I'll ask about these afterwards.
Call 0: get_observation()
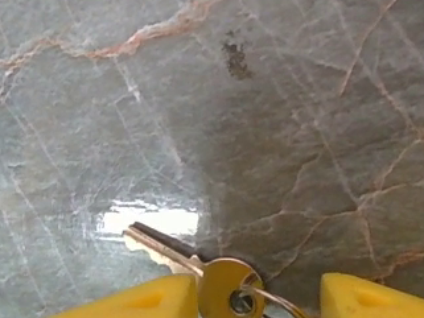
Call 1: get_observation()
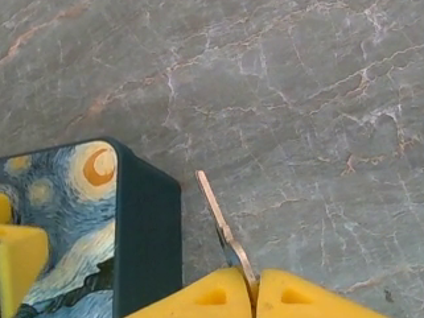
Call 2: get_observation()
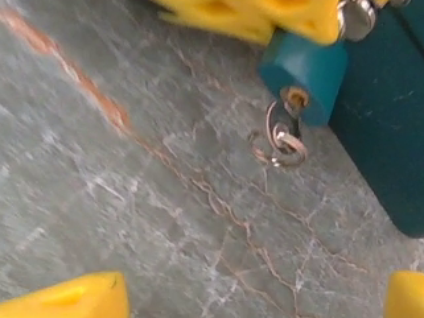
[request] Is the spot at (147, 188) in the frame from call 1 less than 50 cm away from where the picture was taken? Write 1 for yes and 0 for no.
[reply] 1
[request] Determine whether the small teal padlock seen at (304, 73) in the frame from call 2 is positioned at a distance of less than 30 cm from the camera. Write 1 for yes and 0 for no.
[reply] 1
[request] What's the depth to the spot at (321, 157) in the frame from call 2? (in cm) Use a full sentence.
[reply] In camera coordinates, the spot at (321, 157) in the frame from call 2 has a depth of 18.8 cm.
